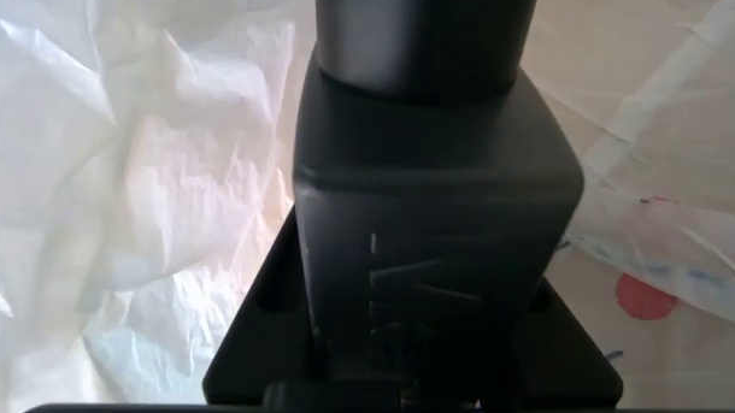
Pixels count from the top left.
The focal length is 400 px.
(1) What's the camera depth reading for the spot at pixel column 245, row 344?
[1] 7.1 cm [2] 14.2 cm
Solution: [1]
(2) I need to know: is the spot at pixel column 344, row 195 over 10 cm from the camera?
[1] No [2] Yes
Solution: [1]
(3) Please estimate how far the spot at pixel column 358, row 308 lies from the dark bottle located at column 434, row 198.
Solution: 2.5 cm.
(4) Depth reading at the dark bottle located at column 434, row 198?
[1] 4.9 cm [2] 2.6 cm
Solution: [1]
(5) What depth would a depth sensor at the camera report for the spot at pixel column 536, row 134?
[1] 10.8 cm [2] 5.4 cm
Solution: [2]
